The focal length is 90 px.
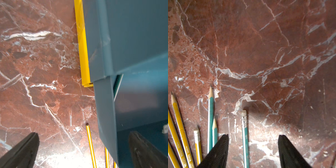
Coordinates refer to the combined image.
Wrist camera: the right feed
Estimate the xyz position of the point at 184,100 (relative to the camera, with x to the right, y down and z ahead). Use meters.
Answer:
(-0.108, 0.025, 0.153)

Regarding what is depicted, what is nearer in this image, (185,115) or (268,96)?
(268,96)

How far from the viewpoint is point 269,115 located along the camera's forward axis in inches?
4.57

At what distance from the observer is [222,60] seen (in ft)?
0.412

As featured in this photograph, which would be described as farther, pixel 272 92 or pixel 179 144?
pixel 179 144

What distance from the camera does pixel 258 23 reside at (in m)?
0.108

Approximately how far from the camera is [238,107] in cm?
12.6

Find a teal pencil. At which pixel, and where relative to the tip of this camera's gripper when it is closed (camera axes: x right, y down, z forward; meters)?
(245,137), offset (-0.010, 0.015, 0.030)

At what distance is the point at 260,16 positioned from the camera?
106 mm

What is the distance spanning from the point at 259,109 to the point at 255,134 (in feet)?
0.108

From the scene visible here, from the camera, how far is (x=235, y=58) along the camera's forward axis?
12.0cm

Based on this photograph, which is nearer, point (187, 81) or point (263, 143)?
point (263, 143)

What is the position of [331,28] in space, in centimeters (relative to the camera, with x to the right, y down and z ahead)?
(7.6, -5.0, 9.0)

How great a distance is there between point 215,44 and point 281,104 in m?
0.110

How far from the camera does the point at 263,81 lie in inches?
4.47

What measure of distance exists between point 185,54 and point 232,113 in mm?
106

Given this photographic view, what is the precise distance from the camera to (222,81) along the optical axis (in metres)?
0.129

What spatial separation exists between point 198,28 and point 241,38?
0.066 meters
